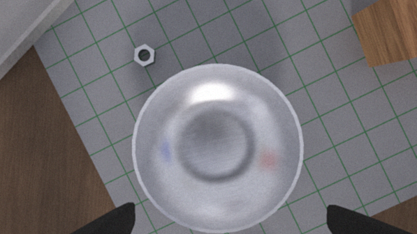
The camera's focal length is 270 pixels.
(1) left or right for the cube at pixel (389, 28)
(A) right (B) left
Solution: (A) right
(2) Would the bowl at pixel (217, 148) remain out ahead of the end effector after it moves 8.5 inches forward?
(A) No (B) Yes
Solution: (A) No
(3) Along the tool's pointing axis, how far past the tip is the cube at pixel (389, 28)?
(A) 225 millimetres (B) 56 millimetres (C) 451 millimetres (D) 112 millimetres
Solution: (D) 112 millimetres
